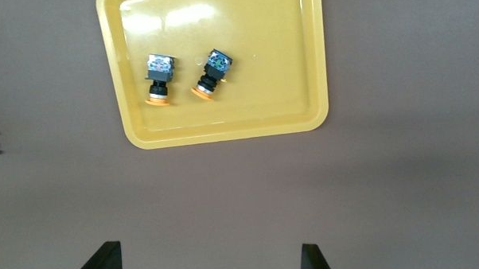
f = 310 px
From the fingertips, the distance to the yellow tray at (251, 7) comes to 41.1 centimeters.
